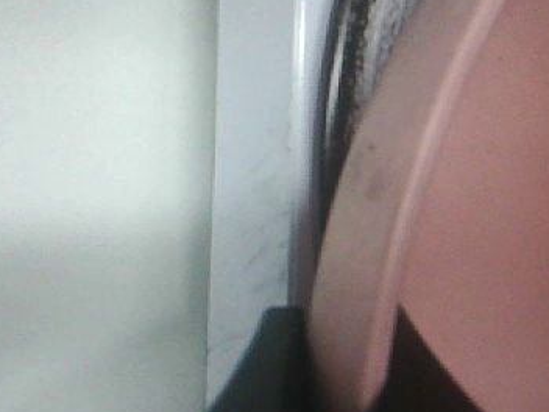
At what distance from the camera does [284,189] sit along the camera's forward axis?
0.447 feet

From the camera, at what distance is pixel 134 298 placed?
16.8cm

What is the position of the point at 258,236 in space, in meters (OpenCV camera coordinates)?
(-0.003, 0.006, 0.143)

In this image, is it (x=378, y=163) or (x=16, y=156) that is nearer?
(x=378, y=163)

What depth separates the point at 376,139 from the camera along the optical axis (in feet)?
0.329

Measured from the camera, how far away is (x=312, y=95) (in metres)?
0.135

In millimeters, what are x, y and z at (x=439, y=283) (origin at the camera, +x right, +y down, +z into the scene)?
(29, 13, 135)

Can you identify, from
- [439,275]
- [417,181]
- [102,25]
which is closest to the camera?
[417,181]

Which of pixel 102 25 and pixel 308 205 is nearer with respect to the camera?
pixel 308 205

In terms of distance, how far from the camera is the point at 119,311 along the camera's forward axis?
6.56 inches

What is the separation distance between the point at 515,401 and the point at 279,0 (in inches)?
3.41

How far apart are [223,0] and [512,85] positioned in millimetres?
57

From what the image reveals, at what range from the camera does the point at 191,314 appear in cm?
17.5

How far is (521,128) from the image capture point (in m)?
0.143

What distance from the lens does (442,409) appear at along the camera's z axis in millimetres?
83

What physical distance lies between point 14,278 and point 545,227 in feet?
0.339

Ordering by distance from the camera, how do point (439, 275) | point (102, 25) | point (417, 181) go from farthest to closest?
point (102, 25), point (439, 275), point (417, 181)

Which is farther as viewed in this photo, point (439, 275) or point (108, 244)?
point (108, 244)

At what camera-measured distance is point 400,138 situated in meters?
0.094

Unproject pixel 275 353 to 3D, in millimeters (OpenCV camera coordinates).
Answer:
(0, 18, 99)

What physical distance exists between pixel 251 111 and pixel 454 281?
0.048 metres

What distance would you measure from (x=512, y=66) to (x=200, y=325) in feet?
0.286

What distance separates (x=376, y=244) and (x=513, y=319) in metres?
0.067
